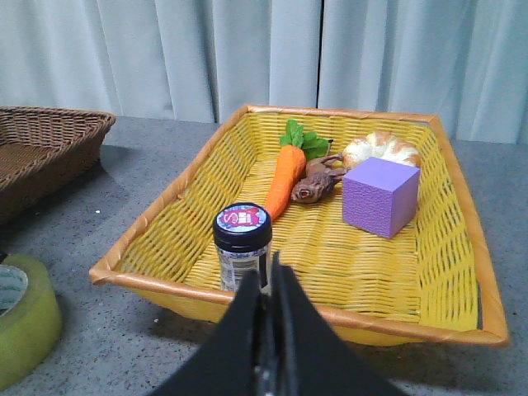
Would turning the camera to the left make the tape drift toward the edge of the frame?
no
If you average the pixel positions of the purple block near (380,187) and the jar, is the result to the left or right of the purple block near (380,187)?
left
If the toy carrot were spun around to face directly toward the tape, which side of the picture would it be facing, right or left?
left
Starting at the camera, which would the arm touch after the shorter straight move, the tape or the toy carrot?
the tape
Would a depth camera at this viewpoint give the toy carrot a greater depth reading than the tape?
yes
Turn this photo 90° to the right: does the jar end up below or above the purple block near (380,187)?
above
